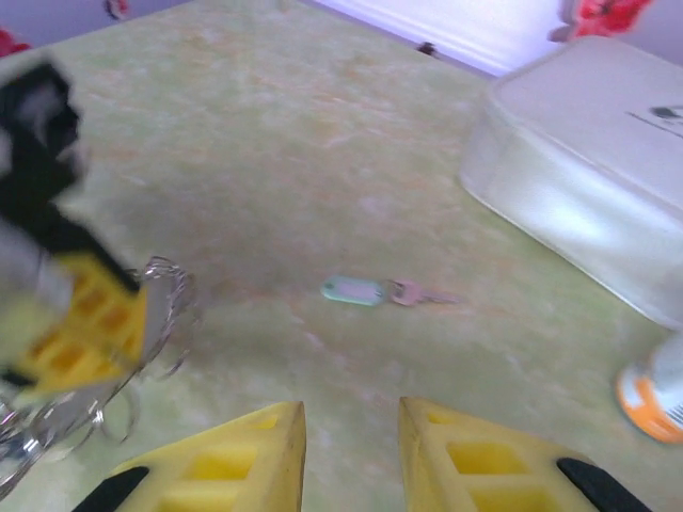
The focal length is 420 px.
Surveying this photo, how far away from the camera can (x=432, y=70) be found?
56.5 cm

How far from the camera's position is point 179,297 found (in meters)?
0.31

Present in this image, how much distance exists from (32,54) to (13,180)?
0.54 m

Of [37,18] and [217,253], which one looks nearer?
[217,253]

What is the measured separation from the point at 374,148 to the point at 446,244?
5.62 inches

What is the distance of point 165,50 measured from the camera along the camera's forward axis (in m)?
0.54

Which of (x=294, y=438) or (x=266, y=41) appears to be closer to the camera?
(x=294, y=438)

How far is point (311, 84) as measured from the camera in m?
0.52

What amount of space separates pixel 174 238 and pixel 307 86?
275 millimetres

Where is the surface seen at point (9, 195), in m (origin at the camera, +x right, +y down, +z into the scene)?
(-0.095, -0.017, 0.117)

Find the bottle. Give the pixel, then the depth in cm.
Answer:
(651, 400), 25.6 cm

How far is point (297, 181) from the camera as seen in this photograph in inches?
15.83

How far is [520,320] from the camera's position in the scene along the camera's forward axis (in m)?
0.32

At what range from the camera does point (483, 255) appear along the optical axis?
0.36 m

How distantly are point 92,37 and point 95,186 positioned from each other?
0.31 m

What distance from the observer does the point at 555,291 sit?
343 mm

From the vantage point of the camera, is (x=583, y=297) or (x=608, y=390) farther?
(x=583, y=297)

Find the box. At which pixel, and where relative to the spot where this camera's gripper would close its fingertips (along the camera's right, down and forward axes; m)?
[598,160], offset (0.190, -0.109, 0.218)

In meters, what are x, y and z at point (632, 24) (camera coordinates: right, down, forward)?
(0.317, -0.256, 0.453)
